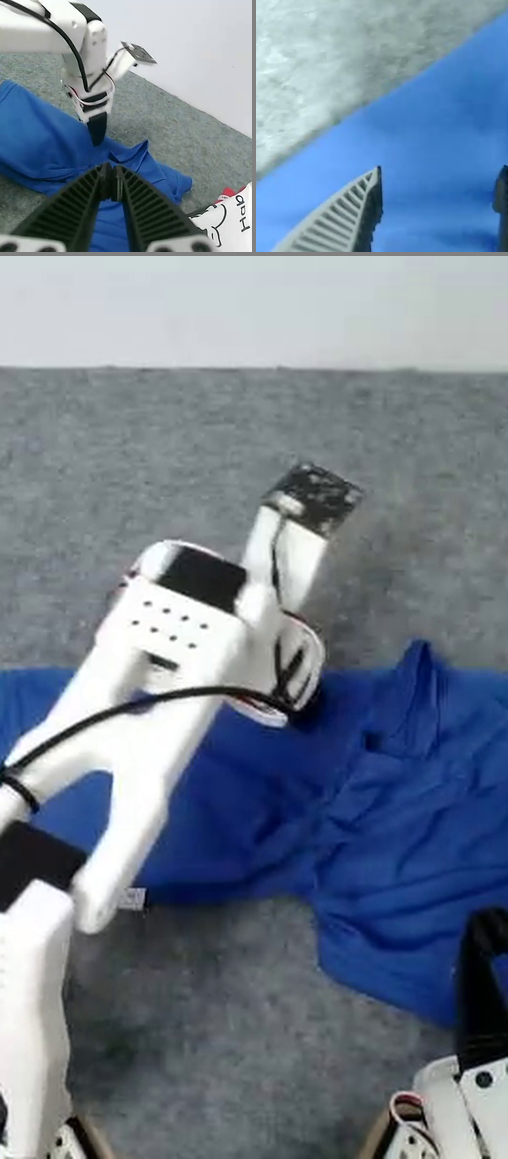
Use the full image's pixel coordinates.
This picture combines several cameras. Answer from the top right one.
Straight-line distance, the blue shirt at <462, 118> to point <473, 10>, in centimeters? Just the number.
5.4
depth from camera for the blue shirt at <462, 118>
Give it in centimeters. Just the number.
15.8
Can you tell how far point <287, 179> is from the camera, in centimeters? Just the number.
16.7
